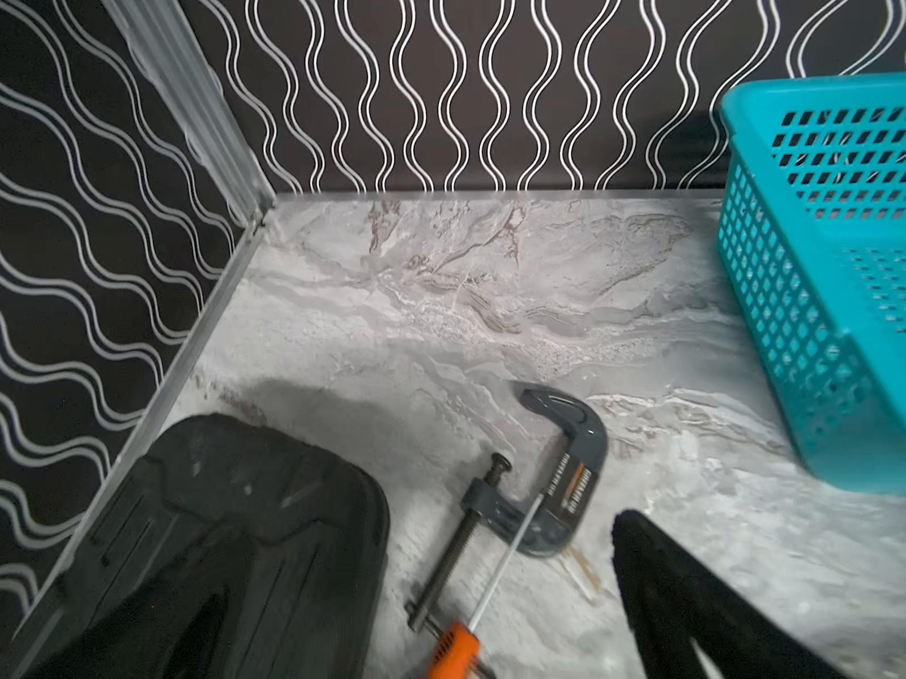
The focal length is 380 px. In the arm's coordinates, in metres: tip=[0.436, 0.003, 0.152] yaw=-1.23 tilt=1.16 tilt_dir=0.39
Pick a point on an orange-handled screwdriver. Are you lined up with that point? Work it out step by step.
Orange-handled screwdriver: pixel (453, 647)
Where the gripper would land if lowered straight down: (464, 600)
Offset right in the image ≈ -0.004 m
Offset up in the image ≈ -0.019 m
Image right, in the arm's axes = (cos(yaw), sin(yaw)) = (cos(-1.23), sin(-1.23)) = (0.334, -0.942)
Image up, in the arm's axes = (-sin(yaw), cos(yaw)) = (0.942, 0.334)
Move = offset right × image right + offset up × image up = -0.004 × (0.334, -0.942) + (-0.019) × (0.942, 0.334) = (-0.019, -0.003) m
Target = tip + move = (0.436, 0.003) + (-0.019, -0.003) = (0.417, 0.000) m
Length of the move = √((-0.019)² + (-0.003)²) = 0.019 m
Lined up (within 0.02 m)? 0.019 < 0.02, so yes
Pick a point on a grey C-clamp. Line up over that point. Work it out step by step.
Grey C-clamp: pixel (564, 470)
Where the gripper would land if lowered straight down: (464, 600)
Offset right in the image ≈ 0.064 m
Offset up in the image ≈ 0.058 m
Image right, in the arm's axes = (cos(yaw), sin(yaw)) = (cos(-1.23), sin(-1.23)) = (0.334, -0.942)
Image up, in the arm's axes = (-sin(yaw), cos(yaw)) = (0.942, 0.334)
Move = offset right × image right + offset up × image up = 0.064 × (0.334, -0.942) + 0.058 × (0.942, 0.334) = (0.076, -0.041) m
Target = tip + move = (0.436, 0.003) + (0.076, -0.041) = (0.512, -0.038) m
Length of the move = √(0.076² + (-0.041)²) = 0.086 m
Lined up before moving (within 0.02 m)? 0.086 ≥ 0.02, so no
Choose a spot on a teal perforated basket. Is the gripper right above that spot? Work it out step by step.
Teal perforated basket: pixel (782, 306)
Where the gripper would land if lowered straight down: (464, 600)
Offset right in the image ≈ 0.196 m
Offset up in the image ≈ 0.126 m
Image right, in the arm's axes = (cos(yaw), sin(yaw)) = (cos(-1.23), sin(-1.23)) = (0.334, -0.942)
Image up, in the arm's axes = (-sin(yaw), cos(yaw)) = (0.942, 0.334)
Move = offset right × image right + offset up × image up = 0.196 × (0.334, -0.942) + 0.126 × (0.942, 0.334) = (0.184, -0.143) m
Target = tip + move = (0.436, 0.003) + (0.184, -0.143) = (0.620, -0.140) m
Length of the move = √(0.184² + (-0.143)²) = 0.233 m
Lined up (within 0.02 m)? 0.233 ≥ 0.02, so no
